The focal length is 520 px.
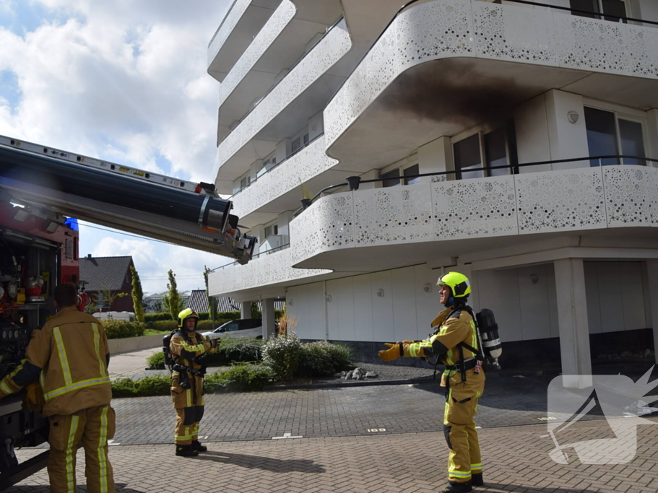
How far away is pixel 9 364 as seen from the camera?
5171 millimetres

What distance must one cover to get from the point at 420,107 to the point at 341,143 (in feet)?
9.29

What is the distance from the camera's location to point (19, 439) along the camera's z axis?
5092mm

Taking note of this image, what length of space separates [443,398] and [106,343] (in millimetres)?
6765

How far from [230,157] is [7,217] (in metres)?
22.1

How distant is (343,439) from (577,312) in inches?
223

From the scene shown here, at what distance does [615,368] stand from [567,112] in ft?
20.4

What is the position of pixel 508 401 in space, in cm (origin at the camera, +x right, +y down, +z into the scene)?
(328, 283, 935)

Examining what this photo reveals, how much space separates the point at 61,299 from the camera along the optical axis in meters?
4.96

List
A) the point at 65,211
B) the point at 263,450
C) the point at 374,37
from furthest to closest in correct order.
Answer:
the point at 374,37, the point at 263,450, the point at 65,211

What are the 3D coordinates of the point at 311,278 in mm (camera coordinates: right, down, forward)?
(-640, 1214, 19384)

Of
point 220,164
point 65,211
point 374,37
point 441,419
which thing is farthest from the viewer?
point 220,164

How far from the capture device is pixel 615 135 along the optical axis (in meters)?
12.0

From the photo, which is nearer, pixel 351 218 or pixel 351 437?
pixel 351 437

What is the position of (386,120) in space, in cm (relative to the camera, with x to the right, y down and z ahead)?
(140, -308, 1265)

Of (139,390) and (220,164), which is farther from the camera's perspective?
(220,164)

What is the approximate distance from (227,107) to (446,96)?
19.1 meters

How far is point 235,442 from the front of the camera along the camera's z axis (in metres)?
7.73

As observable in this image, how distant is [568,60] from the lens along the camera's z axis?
1005cm

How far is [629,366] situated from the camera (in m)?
12.5

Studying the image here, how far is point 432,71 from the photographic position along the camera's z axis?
10.5 metres

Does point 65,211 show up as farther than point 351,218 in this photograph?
No

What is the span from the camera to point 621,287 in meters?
14.8
